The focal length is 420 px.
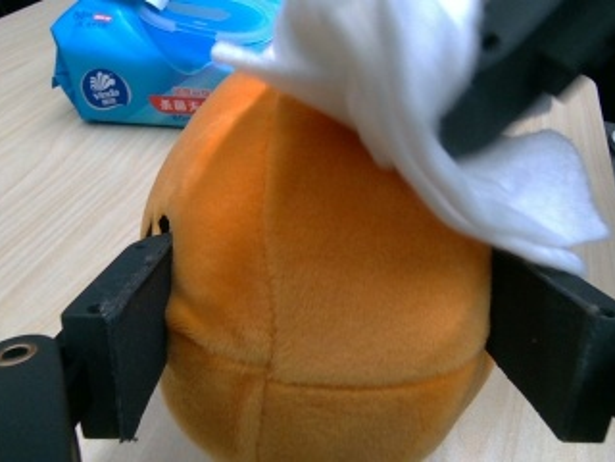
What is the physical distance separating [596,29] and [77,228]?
244mm

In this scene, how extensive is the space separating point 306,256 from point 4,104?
36.2cm

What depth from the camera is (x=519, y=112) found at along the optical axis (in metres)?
0.07

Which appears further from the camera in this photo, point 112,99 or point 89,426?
point 112,99

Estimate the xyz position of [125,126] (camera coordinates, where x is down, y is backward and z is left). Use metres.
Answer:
(-0.077, -0.302, 0.134)

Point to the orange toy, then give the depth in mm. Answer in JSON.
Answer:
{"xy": [314, 289], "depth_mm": 73}

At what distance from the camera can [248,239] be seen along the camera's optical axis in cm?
7.3

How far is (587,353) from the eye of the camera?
68mm

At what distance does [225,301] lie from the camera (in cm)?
7.4

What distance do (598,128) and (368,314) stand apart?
1.079 ft

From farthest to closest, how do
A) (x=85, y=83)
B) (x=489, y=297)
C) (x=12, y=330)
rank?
(x=85, y=83) > (x=12, y=330) > (x=489, y=297)

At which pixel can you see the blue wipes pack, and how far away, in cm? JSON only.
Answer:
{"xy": [150, 62], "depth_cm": 26.1}

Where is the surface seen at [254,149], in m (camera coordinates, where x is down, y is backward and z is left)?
(-0.015, -0.075, 0.010)

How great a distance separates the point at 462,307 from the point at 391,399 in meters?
0.02

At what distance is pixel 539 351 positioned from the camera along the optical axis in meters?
0.08

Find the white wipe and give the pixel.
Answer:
(418,108)

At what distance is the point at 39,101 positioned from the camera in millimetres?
324

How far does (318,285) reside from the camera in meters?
0.07

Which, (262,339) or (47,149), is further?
(47,149)

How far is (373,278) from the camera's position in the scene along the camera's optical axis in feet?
0.24
